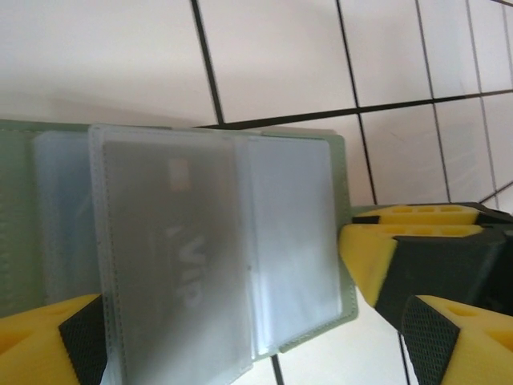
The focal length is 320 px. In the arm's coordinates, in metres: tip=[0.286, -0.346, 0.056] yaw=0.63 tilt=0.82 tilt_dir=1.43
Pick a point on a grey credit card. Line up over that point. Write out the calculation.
Grey credit card: at (172, 265)
Going straight down, the gripper lands at: (205, 290)
Gap right in the picture: about -0.015 m
Gap up in the picture: about 0.011 m
Picture right, in the arm's axes = (cos(yaw), sin(yaw)) = (cos(0.63), sin(0.63)) = (0.808, 0.589)
Picture up, in the arm's axes = (-sin(yaw), cos(yaw)) = (-0.589, 0.808)
Move = gap right * picture right + gap up * picture up = -0.015 * (0.808, 0.589) + 0.011 * (-0.589, 0.808) = (-0.019, 0.000) m
Target = tip + move = (0.286, -0.346) + (-0.019, 0.000) = (0.267, -0.346) m
Distance to move = sqrt((-0.019)^2 + 0.000^2) = 0.019 m
Already lined up (within 0.02 m)? 0.019 < 0.02, so yes
